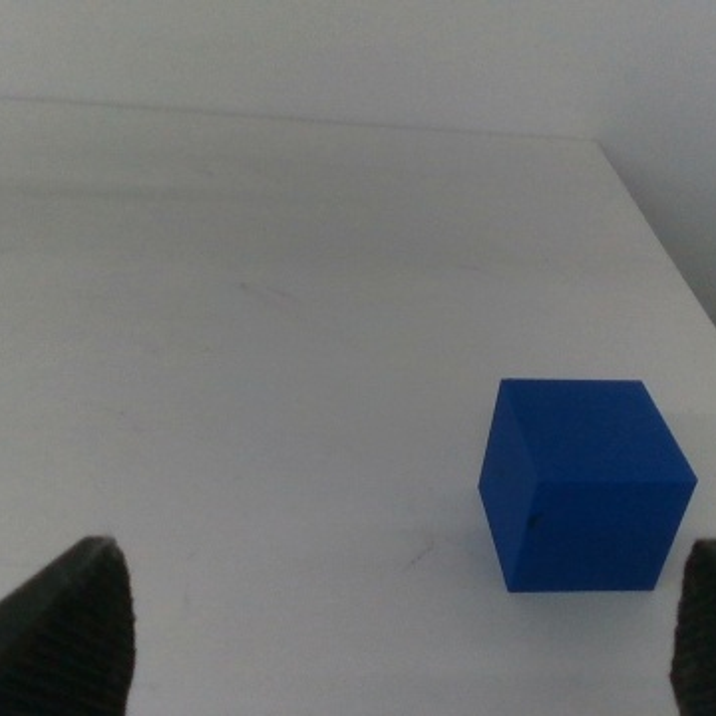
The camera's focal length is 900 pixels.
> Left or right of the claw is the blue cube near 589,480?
right
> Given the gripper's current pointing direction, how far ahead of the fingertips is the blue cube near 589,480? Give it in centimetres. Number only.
14
